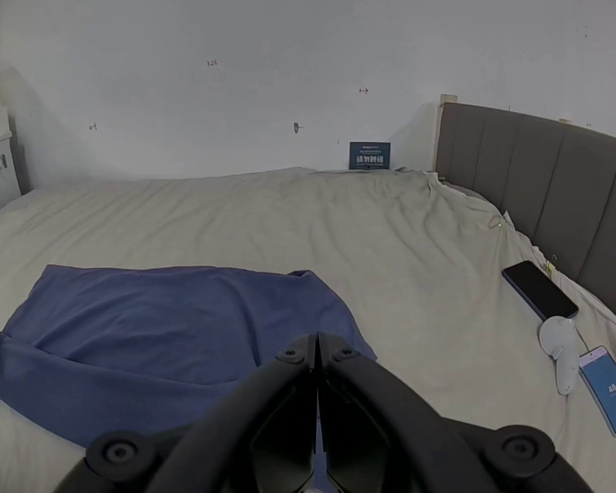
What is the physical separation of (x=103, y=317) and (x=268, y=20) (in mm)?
1103

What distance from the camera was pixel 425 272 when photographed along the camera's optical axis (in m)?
0.497

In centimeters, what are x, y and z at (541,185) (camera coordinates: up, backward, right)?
(11.9, -47.1, 51.6)

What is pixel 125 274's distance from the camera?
48.9 centimetres

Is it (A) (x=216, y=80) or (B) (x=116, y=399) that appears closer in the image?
(B) (x=116, y=399)

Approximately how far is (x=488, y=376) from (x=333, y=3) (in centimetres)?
123.4

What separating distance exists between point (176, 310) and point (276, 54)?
0.981 m

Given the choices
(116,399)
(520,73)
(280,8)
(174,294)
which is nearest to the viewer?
(116,399)

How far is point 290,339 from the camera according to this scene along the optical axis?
37.6cm

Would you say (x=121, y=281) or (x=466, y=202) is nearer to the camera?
(x=121, y=281)

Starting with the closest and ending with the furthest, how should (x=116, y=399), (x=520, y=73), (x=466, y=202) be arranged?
1. (x=116, y=399)
2. (x=466, y=202)
3. (x=520, y=73)

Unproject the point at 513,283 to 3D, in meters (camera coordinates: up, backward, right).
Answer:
(-0.080, -0.435, 0.380)

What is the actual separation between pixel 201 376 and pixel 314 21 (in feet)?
3.825

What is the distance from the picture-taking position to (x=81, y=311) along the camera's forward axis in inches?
15.57

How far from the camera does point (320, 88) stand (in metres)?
0.993

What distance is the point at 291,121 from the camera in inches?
41.62

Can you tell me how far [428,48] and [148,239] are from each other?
122.1cm

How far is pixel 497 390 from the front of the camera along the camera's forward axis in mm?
284

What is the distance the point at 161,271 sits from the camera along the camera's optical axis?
50.8 cm

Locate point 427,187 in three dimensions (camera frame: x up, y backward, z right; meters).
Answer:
(0.187, -0.860, 0.395)

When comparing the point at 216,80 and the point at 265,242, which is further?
the point at 216,80

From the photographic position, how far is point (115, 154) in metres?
1.084

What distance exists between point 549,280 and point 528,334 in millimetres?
153
